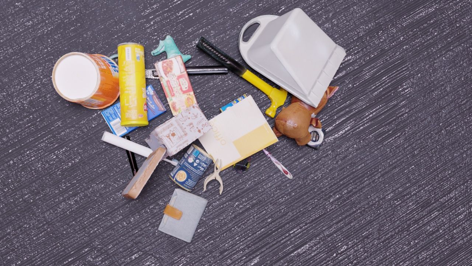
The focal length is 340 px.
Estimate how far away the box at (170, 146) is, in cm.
84.9
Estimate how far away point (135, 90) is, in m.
0.857
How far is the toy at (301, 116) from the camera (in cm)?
96.0
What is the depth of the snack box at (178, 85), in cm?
93.5
